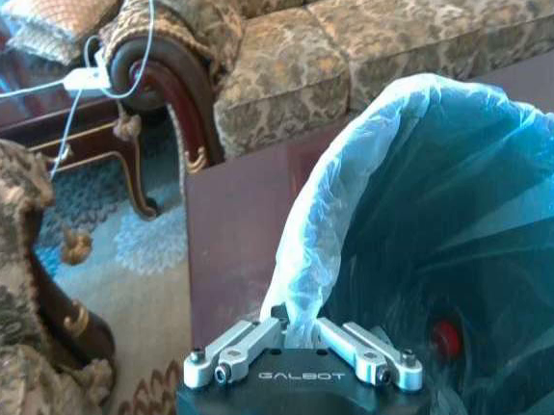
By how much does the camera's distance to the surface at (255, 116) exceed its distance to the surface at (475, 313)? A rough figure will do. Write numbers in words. eighty-eight centimetres
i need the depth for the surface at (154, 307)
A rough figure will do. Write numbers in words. one hundred twenty-two centimetres
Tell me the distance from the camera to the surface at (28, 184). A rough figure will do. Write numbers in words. seventy-three centimetres
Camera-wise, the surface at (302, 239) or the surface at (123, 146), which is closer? the surface at (302, 239)
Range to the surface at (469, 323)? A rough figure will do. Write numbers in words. thirty-one centimetres
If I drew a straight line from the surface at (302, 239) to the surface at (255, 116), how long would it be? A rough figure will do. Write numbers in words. one hundred three centimetres
